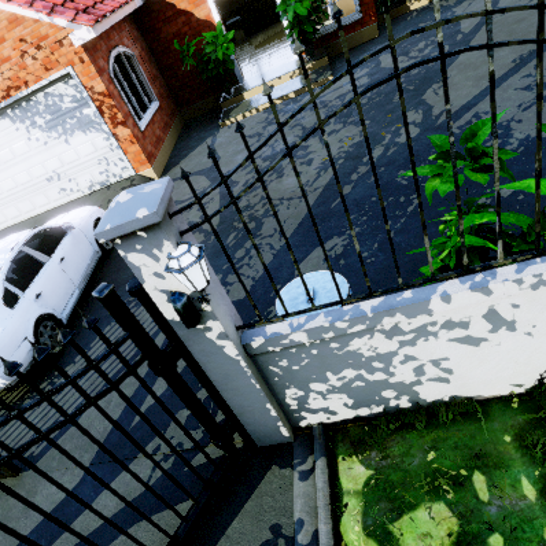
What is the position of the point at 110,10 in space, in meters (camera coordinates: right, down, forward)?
(-3.45, -5.44, 9.41)

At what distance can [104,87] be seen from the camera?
942 centimetres

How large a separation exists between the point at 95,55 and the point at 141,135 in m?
1.83

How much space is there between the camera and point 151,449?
4.39 m

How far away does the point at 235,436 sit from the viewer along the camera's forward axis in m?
4.17

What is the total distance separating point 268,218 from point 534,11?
7094 mm

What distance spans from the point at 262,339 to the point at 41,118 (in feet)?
30.6

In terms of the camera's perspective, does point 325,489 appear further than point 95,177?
No

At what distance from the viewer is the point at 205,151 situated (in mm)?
10980

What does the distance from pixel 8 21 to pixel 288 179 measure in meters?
6.40

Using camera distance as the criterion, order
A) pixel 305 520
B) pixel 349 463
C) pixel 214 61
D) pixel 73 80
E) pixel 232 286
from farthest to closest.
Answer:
pixel 214 61 → pixel 73 80 → pixel 232 286 → pixel 349 463 → pixel 305 520

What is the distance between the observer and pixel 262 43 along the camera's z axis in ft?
53.3

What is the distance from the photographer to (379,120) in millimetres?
8543

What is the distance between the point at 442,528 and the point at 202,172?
8.50 m

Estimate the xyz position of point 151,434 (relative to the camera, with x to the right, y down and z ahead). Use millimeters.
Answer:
(-1339, 1772, 4556)

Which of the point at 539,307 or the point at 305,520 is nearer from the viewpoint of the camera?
the point at 539,307

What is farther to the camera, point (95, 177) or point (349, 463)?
point (95, 177)

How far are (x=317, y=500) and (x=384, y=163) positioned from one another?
17.5 ft

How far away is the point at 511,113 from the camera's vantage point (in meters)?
7.00

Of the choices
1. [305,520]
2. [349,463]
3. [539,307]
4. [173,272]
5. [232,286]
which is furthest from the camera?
[232,286]

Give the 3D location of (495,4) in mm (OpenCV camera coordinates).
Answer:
(4862, -5876, 10857)

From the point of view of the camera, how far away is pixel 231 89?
12.6m

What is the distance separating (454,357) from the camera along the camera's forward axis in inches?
134
